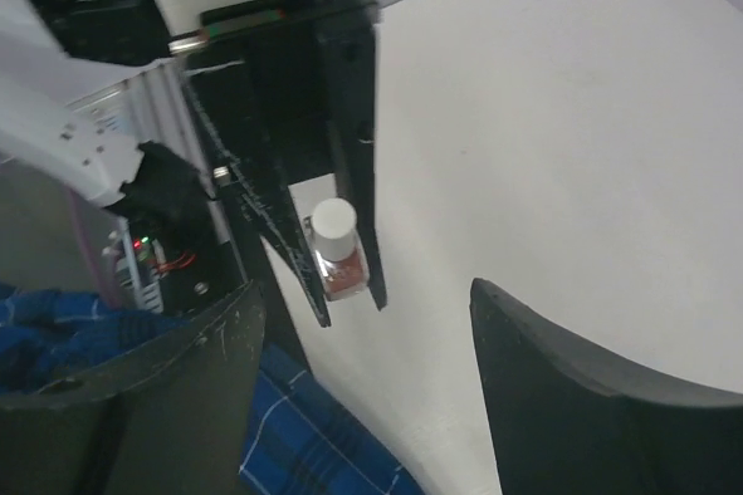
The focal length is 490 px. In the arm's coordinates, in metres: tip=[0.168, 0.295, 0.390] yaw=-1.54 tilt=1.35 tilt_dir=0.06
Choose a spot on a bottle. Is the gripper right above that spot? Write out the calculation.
Bottle: pixel (340, 259)
Where the gripper would land: (420, 422)
Gap right in the picture ≈ -0.016 m
Gap up in the picture ≈ 0.028 m
Picture right, in the arm's axes = (cos(yaw), sin(yaw)) = (cos(-1.54), sin(-1.54)) = (0.031, -1.000)
Picture up, in the arm's axes = (-sin(yaw), cos(yaw)) = (1.000, 0.031)
Move = gap right × picture right + gap up × picture up = -0.016 × (0.031, -1.000) + 0.028 × (1.000, 0.031) = (0.028, 0.017) m
New position = tip + move = (0.168, 0.295) + (0.028, 0.017) = (0.196, 0.312) m
Distance to move = √(0.028² + 0.017²) = 0.033 m
Lined up (within 0.02 m)? 0.033 ≥ 0.02, so no
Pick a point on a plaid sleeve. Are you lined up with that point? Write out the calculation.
Plaid sleeve: pixel (335, 469)
Where the gripper would land: (420, 422)
Gap right in the picture ≈ -0.074 m
Gap up in the picture ≈ -0.043 m
Picture right, in the arm's axes = (cos(yaw), sin(yaw)) = (cos(-1.54), sin(-1.54)) = (0.031, -1.000)
Picture up, in the arm's axes = (-sin(yaw), cos(yaw)) = (1.000, 0.031)
Move = gap right × picture right + gap up × picture up = -0.074 × (0.031, -1.000) + (-0.043) × (1.000, 0.031) = (-0.045, 0.073) m
New position = tip + move = (0.168, 0.295) + (-0.045, 0.073) = (0.123, 0.368) m
Distance to move = √((-0.045)² + 0.073²) = 0.086 m
Lined up (within 0.02 m)? 0.086 ≥ 0.02, so no
